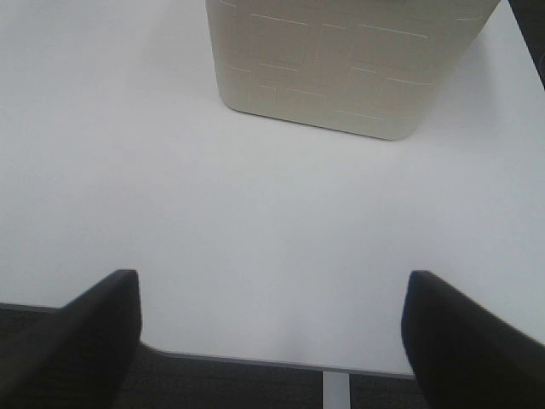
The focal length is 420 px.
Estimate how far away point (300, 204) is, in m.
0.341
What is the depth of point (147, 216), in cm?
32.3
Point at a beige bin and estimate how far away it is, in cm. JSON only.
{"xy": [348, 60], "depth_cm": 30.7}
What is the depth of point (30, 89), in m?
0.395
